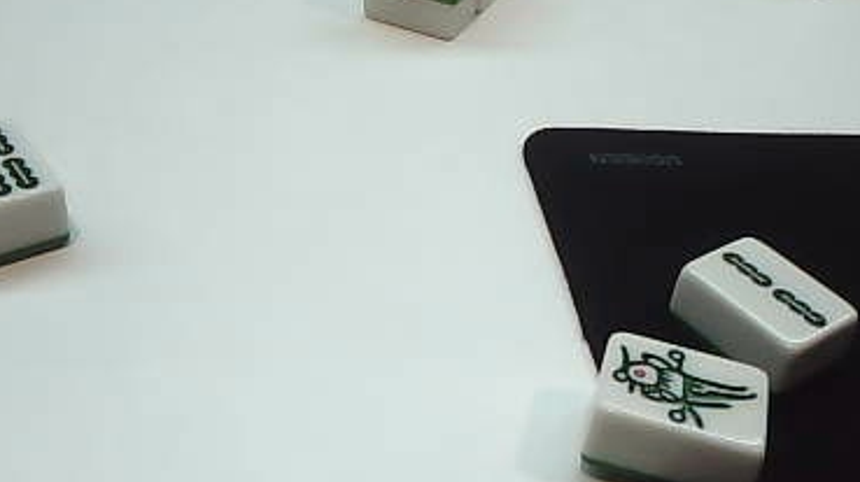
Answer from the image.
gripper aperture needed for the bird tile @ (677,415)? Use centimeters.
4.3
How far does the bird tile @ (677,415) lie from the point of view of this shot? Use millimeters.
263
